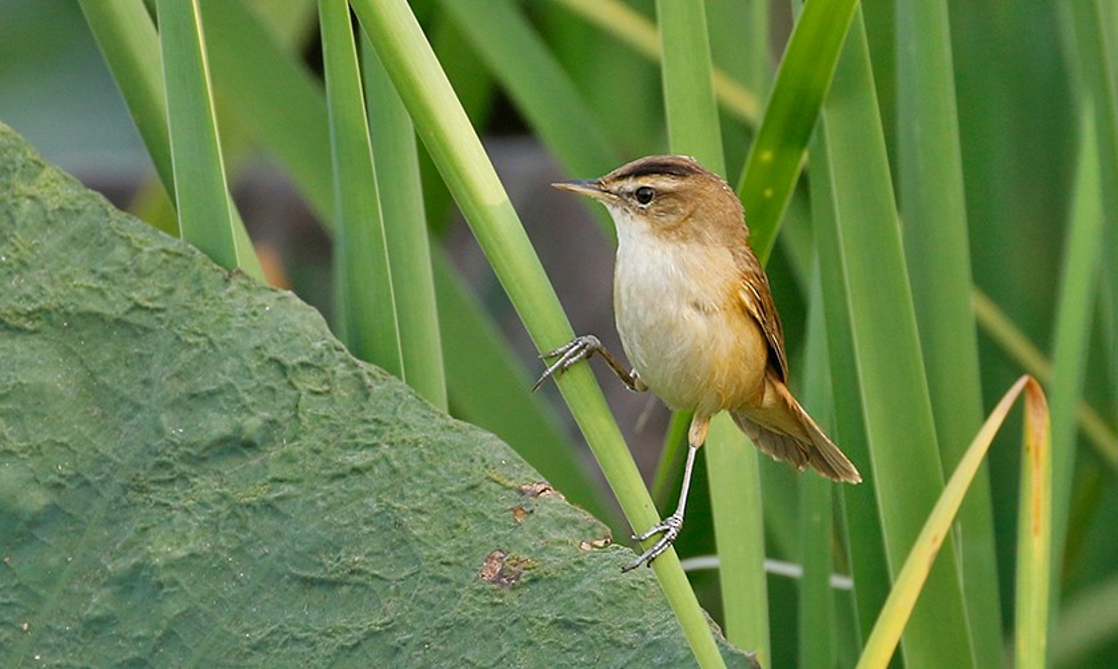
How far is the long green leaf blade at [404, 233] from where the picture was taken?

20.4 in

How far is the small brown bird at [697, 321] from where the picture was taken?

23.0 in

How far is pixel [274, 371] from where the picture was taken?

19.1 in

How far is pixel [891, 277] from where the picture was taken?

20.6 in

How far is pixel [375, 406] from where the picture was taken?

19.0 in

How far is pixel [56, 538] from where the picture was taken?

18.6 in

